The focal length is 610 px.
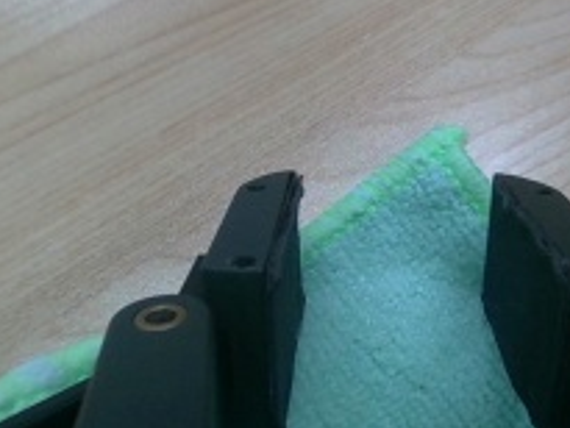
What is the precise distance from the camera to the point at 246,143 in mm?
130

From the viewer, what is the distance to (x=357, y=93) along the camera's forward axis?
13.5 centimetres

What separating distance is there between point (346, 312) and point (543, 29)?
0.093 m

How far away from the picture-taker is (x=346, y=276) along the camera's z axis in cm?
10.4

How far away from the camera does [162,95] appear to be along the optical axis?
0.134m

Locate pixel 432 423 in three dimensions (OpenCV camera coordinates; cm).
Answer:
(2.3, 3.3, 9.2)

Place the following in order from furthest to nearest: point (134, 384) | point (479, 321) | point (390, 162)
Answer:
point (390, 162)
point (479, 321)
point (134, 384)

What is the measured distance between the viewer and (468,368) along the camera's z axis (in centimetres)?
9.6

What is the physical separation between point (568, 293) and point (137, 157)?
0.293 feet

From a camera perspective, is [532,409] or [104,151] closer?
[532,409]

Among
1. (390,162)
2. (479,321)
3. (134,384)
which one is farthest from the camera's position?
(390,162)

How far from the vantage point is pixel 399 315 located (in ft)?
0.330

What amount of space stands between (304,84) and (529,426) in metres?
0.084

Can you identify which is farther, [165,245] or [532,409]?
[165,245]

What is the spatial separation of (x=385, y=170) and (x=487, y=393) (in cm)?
4.9

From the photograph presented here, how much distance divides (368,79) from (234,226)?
6.4cm

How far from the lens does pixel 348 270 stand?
0.104 metres

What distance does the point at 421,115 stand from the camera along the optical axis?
13.3 centimetres

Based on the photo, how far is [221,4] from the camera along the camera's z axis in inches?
5.71

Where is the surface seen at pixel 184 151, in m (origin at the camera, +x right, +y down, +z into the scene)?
(-0.020, -0.013, 0.129)

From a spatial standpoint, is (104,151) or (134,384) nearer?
(134,384)

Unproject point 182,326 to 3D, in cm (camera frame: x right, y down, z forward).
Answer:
(-1.2, 1.3, 7.3)
